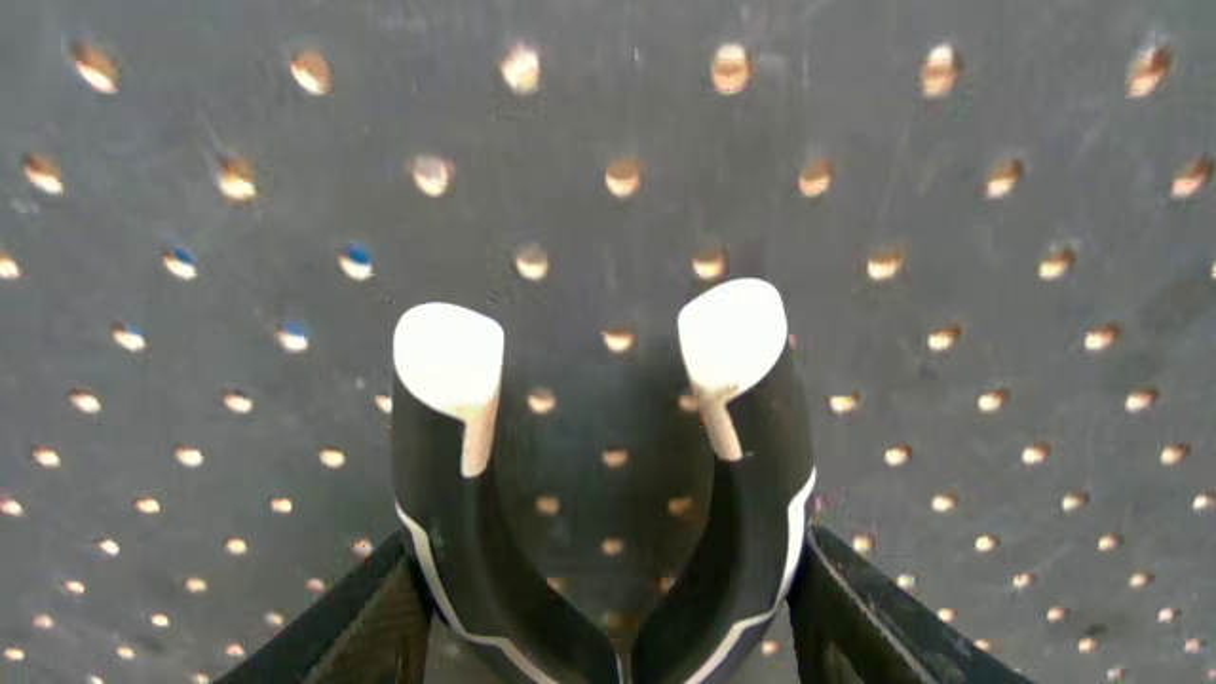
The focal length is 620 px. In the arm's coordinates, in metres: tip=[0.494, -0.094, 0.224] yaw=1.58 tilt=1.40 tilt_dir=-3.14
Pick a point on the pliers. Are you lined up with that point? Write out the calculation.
Pliers: at (456, 513)
Where the gripper would land, going straight down: (594, 623)
Error right in the picture ≈ -0.019 m
Error up in the picture ≈ -0.007 m (as if seen from straight overhead; perspective puts the point's pixel above the landing spot)
Picture right, in the arm's axes = (cos(yaw), sin(yaw)) = (cos(1.58), sin(1.58)) = (-0.009, 1.000)
Picture up, in the arm's axes = (-sin(yaw), cos(yaw)) = (-1.000, -0.009)
Move = error right * picture right + error up * picture up = -0.019 * (-0.009, 1.000) + (-0.007) * (-1.000, -0.009) = (0.007, -0.019) m
New position = tip + move = (0.494, -0.094) + (0.007, -0.019) = (0.501, -0.113) m
Distance to move = sqrt(0.007^2 + (-0.019)^2) = 0.02025 m
Lined up (within 0.02 m)? 0.02025 >= 0.02, so no
